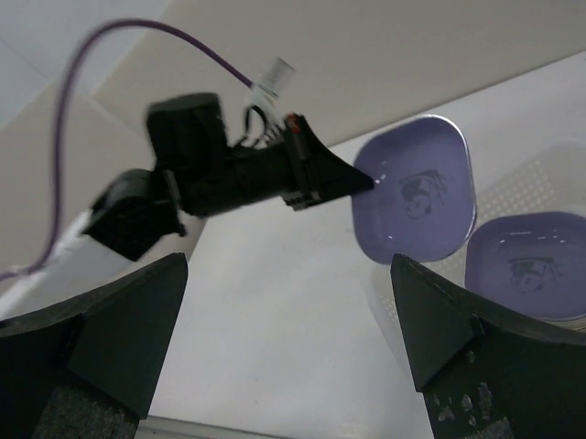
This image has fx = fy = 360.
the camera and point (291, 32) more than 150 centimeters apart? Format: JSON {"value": false}
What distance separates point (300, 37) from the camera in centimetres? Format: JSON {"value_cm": 76.2}
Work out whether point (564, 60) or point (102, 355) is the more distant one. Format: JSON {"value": "point (564, 60)"}
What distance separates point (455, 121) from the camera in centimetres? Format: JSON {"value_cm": 76.0}
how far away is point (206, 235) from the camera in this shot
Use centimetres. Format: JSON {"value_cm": 109.5}
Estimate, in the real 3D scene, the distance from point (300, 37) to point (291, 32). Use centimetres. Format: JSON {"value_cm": 2.2}
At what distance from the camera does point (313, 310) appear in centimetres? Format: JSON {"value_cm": 67.7}
